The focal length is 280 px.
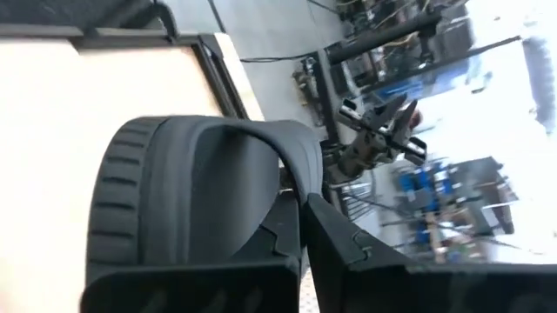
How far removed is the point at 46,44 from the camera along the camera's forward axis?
310 mm

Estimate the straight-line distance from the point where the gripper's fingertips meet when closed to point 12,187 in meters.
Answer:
0.295

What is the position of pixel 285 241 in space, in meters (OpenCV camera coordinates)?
(0.001, 0.020, 0.068)

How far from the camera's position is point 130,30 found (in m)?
0.456

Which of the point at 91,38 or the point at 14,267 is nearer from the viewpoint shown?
the point at 14,267

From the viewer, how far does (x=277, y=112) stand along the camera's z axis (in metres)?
2.827

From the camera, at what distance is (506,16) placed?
3233 millimetres

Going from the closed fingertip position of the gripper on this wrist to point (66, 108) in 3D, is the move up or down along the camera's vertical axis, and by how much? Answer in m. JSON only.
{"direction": "up", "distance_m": 0.076}

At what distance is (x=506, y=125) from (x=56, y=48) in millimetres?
4631

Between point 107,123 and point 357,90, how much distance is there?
86.7 cm

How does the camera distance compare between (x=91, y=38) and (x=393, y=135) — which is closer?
(x=91, y=38)

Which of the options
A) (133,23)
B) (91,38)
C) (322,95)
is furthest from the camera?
(322,95)

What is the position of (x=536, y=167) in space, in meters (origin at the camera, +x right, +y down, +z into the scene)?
(3.283, 0.105, 3.577)

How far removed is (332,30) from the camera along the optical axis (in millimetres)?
4278

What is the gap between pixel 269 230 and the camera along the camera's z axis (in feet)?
0.243

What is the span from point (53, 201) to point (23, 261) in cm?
5.7

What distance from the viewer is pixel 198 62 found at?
24.03 inches

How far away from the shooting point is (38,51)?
30.0cm

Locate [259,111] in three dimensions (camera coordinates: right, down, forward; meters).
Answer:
(-0.058, -0.131, 0.778)

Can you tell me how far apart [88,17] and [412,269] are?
512 mm

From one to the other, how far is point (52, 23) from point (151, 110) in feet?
0.539

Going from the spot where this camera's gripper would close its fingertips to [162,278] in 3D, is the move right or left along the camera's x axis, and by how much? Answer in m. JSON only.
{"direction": "left", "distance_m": 0.025}

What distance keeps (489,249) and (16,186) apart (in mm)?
4881

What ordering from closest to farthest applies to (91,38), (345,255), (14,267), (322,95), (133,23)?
1. (345,255)
2. (14,267)
3. (91,38)
4. (133,23)
5. (322,95)

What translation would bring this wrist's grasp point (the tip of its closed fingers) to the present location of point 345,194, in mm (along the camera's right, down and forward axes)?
(217, 105, 887)

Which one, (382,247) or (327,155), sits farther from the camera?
(327,155)

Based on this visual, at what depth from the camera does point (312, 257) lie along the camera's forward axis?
3.51 inches
